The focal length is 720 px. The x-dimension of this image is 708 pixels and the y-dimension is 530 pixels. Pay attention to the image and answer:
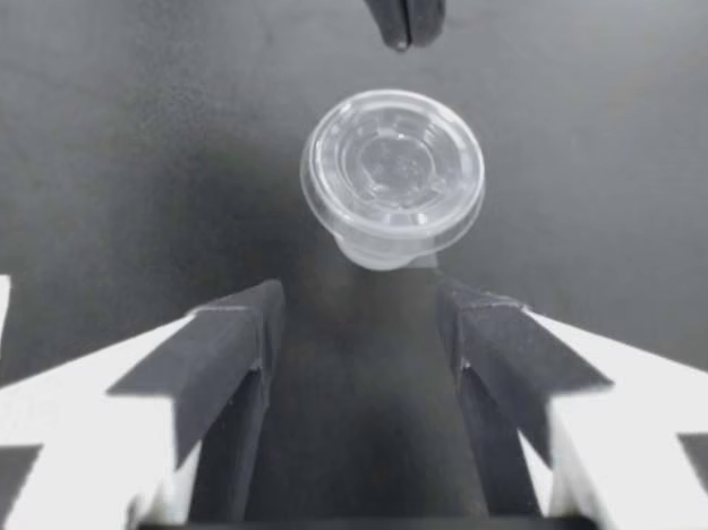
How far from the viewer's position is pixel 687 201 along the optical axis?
0.218 metres

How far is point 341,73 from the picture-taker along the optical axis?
225mm

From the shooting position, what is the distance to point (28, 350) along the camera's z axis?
6.78 inches

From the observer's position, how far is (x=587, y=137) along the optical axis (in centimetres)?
22.5

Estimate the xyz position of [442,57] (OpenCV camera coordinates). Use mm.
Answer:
(29, -68, 234)

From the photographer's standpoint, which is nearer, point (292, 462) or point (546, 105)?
point (292, 462)

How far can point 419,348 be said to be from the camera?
0.604ft

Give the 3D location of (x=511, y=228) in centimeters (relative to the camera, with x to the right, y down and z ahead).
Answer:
(4.5, -1.0, 20.5)

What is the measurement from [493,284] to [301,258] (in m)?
0.052

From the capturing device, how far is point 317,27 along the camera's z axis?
0.765 feet

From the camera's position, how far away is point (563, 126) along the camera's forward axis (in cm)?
22.6

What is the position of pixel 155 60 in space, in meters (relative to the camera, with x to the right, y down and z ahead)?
(-0.060, -0.062, 0.219)

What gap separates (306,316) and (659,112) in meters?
0.138

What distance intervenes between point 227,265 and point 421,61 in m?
0.096

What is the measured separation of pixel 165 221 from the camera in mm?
193

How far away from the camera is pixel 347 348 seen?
0.597ft

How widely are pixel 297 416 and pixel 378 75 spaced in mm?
112

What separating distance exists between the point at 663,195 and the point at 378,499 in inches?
5.02

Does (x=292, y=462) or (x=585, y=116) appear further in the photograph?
(x=585, y=116)

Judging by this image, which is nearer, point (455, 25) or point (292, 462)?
point (292, 462)

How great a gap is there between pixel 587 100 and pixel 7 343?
183mm
